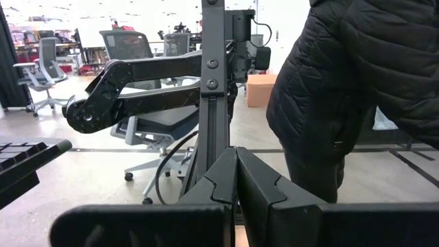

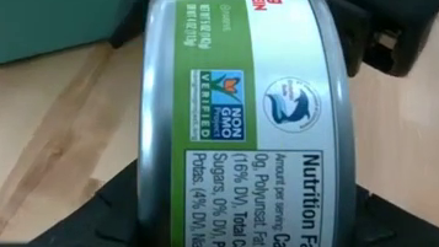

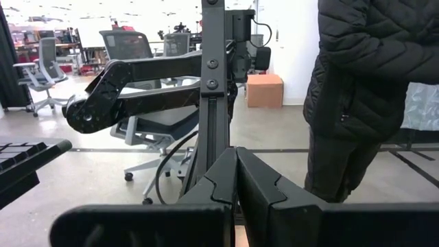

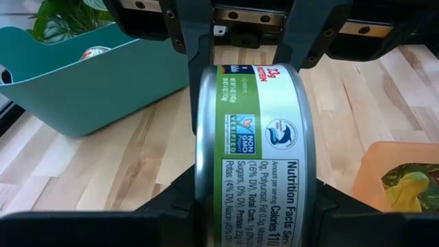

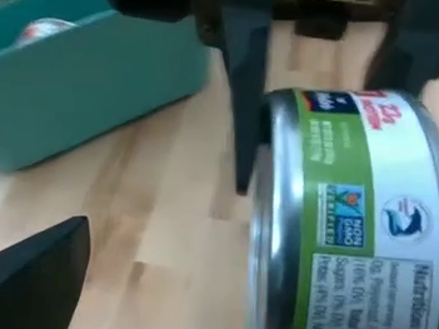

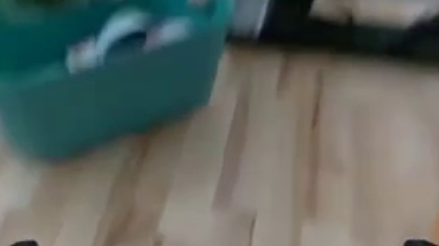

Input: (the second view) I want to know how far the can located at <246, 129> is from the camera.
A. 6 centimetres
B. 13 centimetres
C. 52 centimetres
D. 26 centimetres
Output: A
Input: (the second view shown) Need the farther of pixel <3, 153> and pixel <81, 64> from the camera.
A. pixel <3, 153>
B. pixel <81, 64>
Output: B
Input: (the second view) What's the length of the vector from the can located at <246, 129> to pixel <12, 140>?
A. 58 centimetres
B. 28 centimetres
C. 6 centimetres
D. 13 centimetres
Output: B
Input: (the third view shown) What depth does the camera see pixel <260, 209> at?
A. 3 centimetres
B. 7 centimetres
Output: B
